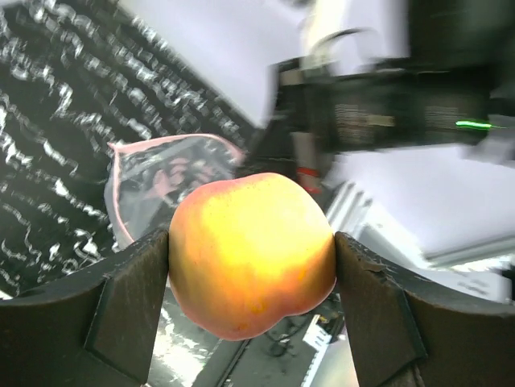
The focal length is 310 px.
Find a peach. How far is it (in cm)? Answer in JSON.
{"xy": [252, 254], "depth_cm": 11.9}
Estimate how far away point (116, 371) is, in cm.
8.6
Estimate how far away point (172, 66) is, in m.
0.689
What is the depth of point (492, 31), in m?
0.161
